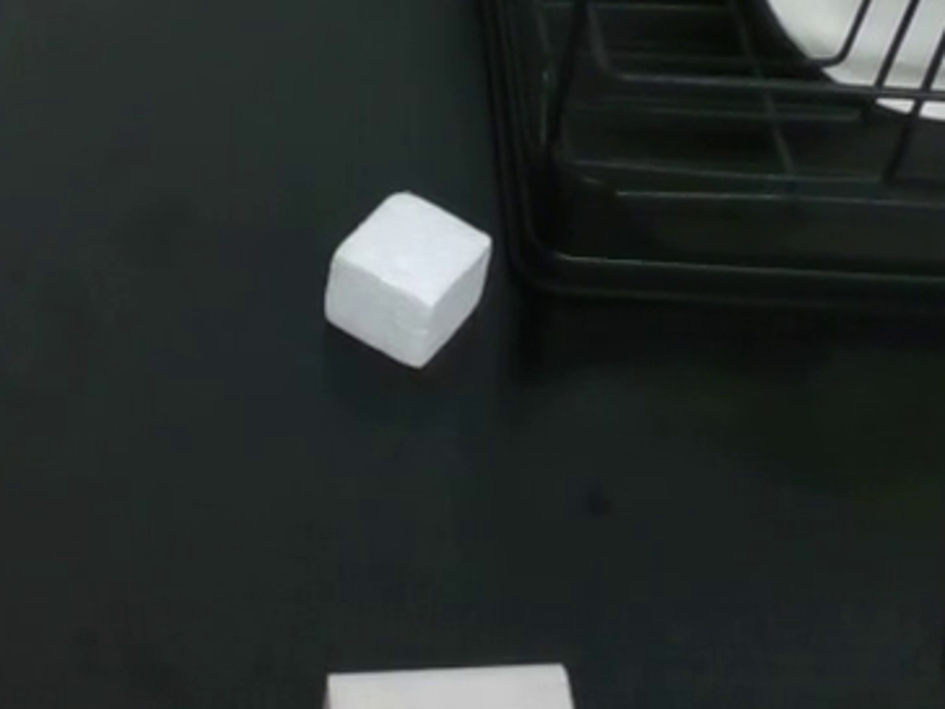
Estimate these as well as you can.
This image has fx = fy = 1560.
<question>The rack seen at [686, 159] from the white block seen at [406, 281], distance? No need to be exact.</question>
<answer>roughly 13 centimetres</answer>
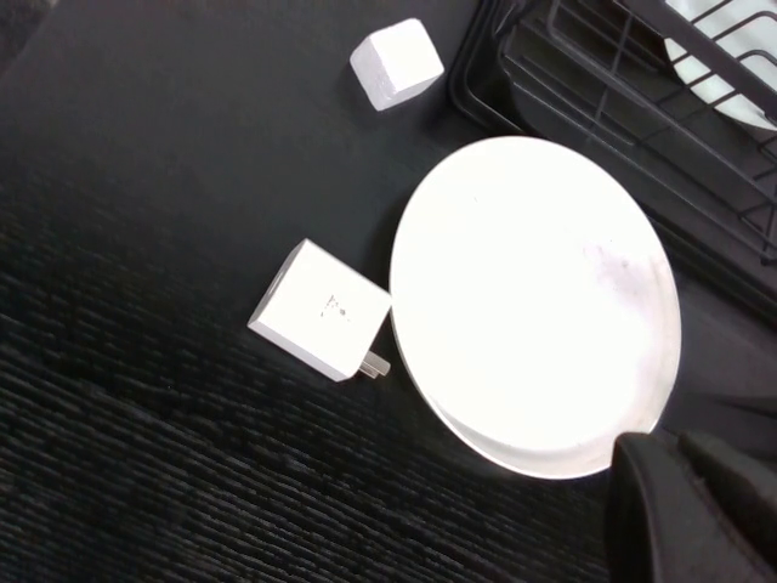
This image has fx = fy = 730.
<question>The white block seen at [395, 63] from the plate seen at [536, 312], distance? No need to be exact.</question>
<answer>roughly 16 centimetres</answer>
